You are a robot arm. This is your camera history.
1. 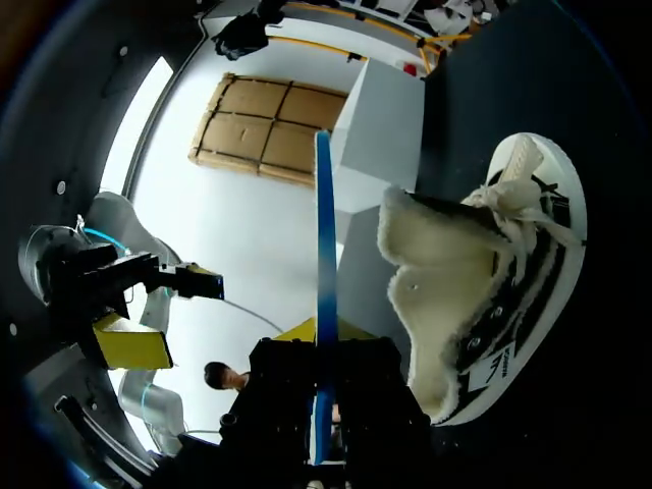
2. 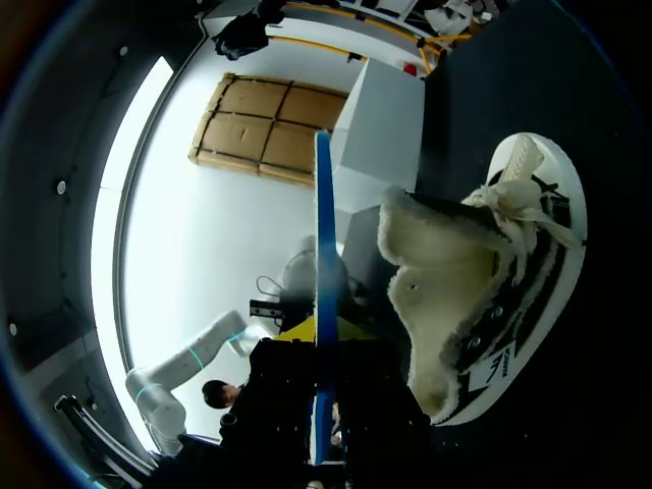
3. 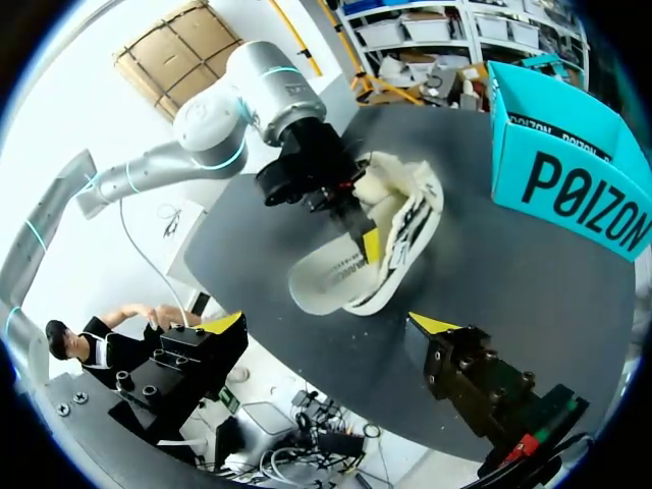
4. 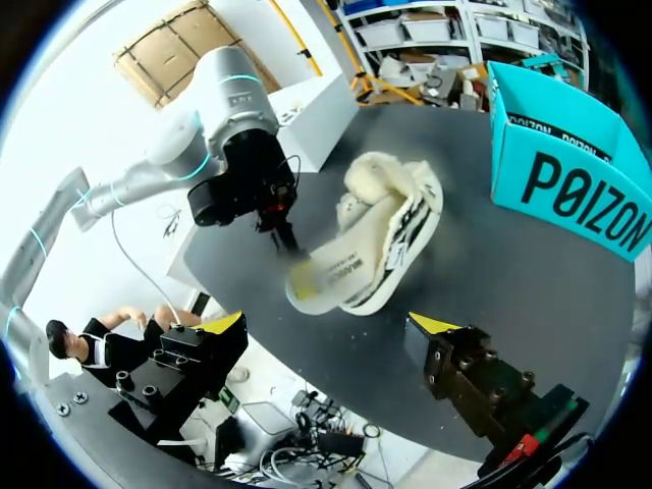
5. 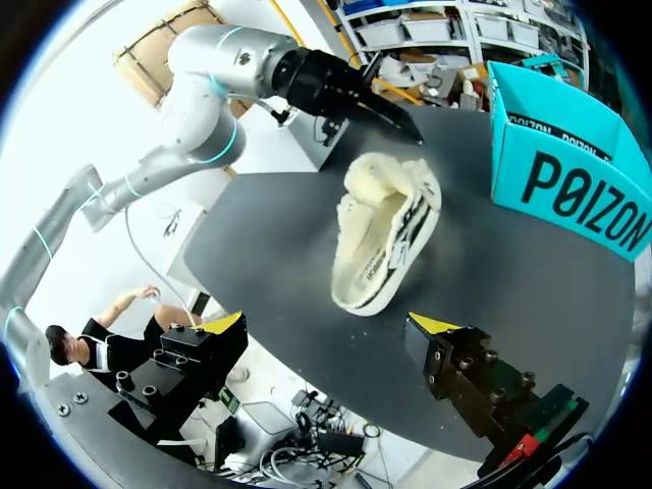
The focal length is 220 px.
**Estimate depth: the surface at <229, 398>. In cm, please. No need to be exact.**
About 109 centimeters.

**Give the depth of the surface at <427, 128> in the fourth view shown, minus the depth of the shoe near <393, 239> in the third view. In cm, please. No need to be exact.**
17 centimeters.

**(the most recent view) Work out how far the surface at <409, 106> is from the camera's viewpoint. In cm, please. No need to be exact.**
About 49 centimeters.

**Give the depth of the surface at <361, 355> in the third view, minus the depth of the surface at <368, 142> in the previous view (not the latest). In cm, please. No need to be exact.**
-21 centimeters.

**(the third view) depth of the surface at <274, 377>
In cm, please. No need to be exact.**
About 103 centimeters.

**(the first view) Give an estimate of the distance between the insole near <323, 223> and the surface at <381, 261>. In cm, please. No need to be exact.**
About 35 centimeters.

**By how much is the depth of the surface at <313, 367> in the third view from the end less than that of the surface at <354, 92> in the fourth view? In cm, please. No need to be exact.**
162 centimeters.

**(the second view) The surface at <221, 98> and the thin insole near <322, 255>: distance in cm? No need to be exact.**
About 180 centimeters.

